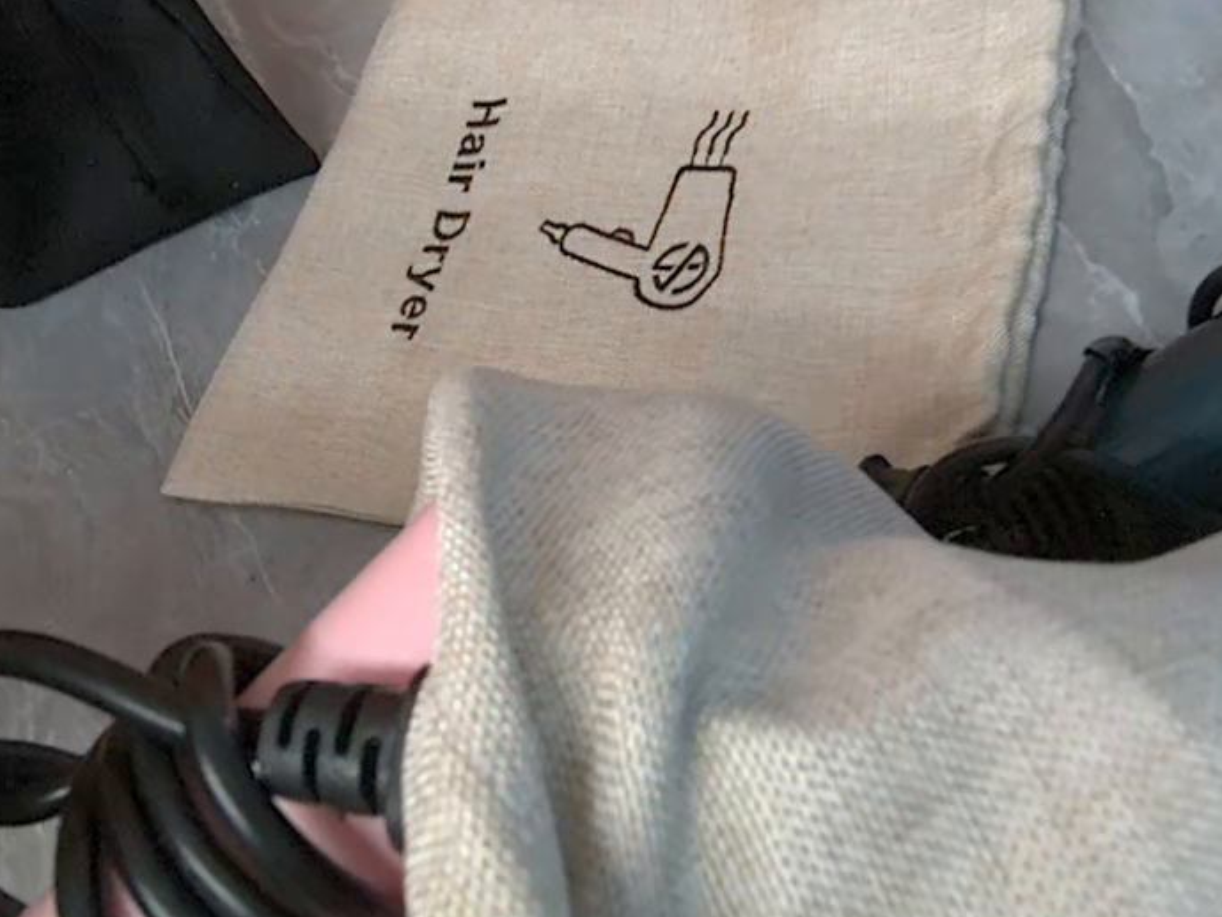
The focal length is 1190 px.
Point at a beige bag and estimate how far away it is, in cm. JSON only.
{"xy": [719, 185], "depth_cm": 35.9}
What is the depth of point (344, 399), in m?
0.37
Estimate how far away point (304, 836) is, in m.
0.12
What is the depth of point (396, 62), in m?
0.43
